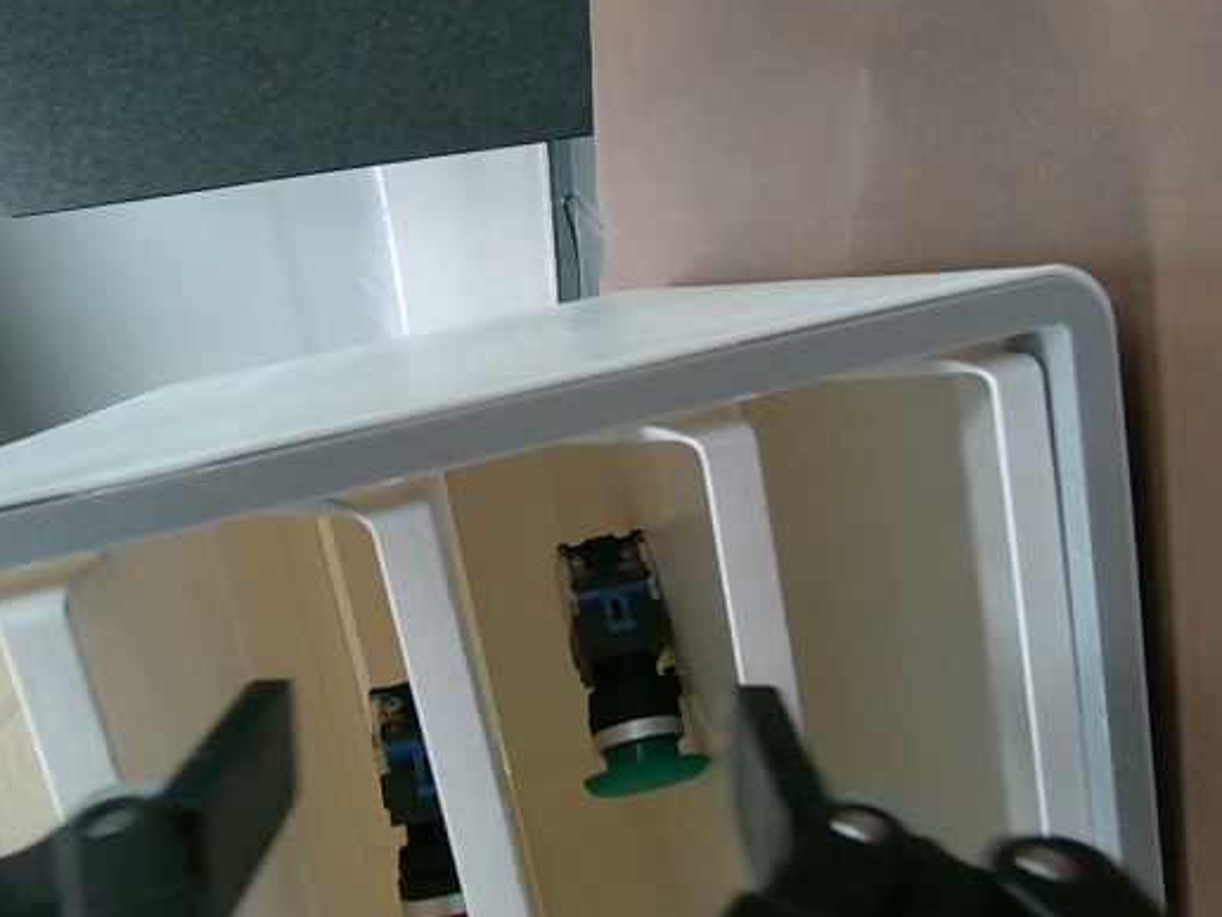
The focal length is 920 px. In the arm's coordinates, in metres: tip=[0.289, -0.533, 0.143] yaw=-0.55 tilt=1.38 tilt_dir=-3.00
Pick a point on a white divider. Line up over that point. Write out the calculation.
White divider: at (446, 629)
Where the gripper would land: (1213, 566)
Gap right in the image ≈ -0.024 m
Gap up in the image ≈ 0.004 m
Image right, in the arm's axes = (cos(yaw), sin(yaw)) = (cos(-0.55), sin(-0.55)) = (0.853, -0.523)
Image up, in the arm's axes = (-sin(yaw), cos(yaw)) = (0.523, 0.853)
Move = gap right · image right + gap up · image up = -0.024 · (0.853, -0.523) + 0.004 · (0.523, 0.853) = (-0.018, 0.016) m
Goal = tip + move = (0.289, -0.533) + (-0.018, 0.016) = (0.271, -0.517) m
Length of the move = √((-0.018)² + 0.016²) = 0.024 m
Lined up to begin with (within 0.02 m)? 0.024 ≥ 0.02, so no
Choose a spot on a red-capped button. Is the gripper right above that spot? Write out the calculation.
Red-capped button: at (406, 863)
Where the gripper would land: (1213, 566)
Gap right in the image ≈ -0.031 m
Gap up in the image ≈ -0.119 m
Image right, in the arm's axes = (cos(yaw), sin(yaw)) = (cos(-0.55), sin(-0.55)) = (0.853, -0.523)
Image up, in the arm's axes = (-sin(yaw), cos(yaw)) = (0.523, 0.853)
Move = gap right · image right + gap up · image up = -0.031 · (0.853, -0.523) + (-0.119) · (0.523, 0.853) = (-0.089, -0.085) m
Goal = tip + move = (0.289, -0.533) + (-0.089, -0.085) = (0.200, -0.618) m
Length of the move = √((-0.089)² + (-0.085)²) = 0.123 m
Lined up (within 0.02 m)? 0.123 ≥ 0.02, so no
